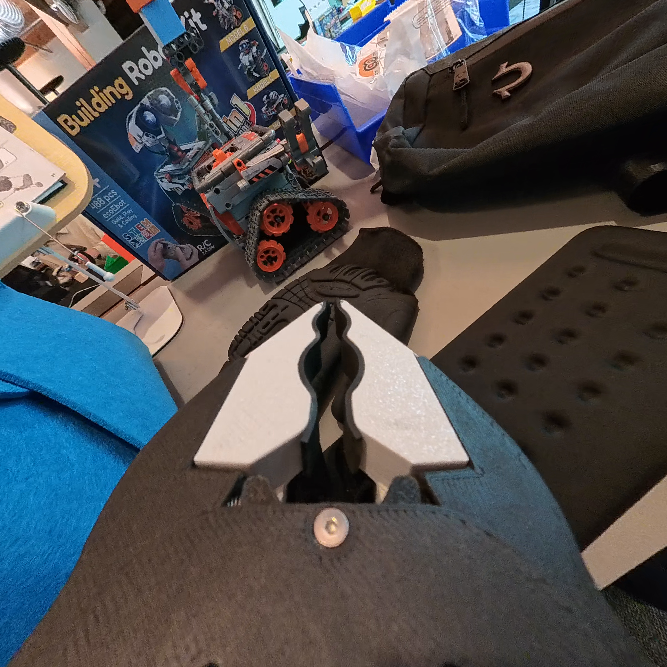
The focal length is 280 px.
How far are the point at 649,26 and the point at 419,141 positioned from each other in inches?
5.76

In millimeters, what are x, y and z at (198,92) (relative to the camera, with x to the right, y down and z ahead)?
(-142, -254, 295)

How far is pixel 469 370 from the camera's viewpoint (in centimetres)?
15.9

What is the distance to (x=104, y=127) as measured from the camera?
33.0 centimetres

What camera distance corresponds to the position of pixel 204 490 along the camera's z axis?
0.192 ft

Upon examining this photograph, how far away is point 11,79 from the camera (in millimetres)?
4352

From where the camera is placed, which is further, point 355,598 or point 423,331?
point 423,331

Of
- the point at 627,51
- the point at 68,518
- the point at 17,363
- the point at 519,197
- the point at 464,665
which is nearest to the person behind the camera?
the point at 464,665

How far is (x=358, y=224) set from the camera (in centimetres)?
32.7

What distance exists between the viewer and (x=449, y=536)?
48 mm

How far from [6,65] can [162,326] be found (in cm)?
345.0

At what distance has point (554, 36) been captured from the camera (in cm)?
22.6

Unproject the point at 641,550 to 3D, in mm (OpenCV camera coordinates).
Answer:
(121, 86, 111)

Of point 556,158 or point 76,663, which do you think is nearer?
point 76,663

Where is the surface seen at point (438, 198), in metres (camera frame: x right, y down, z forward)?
(0.107, -0.138, 0.286)

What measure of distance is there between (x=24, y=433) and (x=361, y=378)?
0.13 metres

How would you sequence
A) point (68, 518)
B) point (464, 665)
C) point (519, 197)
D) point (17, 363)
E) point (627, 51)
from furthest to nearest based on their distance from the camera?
point (519, 197) → point (627, 51) → point (17, 363) → point (68, 518) → point (464, 665)

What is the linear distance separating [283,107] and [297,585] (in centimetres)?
47.4

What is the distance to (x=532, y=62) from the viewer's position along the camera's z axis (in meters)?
0.24

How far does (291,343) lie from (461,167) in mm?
199

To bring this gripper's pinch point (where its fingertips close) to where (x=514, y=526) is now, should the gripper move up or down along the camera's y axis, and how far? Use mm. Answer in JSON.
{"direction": "down", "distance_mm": 52}

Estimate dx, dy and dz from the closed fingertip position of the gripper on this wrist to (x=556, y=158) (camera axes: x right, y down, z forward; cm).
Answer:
(14.9, -10.1, 3.5)

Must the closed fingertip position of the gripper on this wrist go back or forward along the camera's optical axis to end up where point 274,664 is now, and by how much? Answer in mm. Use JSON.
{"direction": "back", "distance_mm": 115}

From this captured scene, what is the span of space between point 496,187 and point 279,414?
0.29 m

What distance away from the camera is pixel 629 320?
5.33 inches

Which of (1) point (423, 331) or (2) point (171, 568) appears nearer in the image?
(2) point (171, 568)

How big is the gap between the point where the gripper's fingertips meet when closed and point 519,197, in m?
0.21
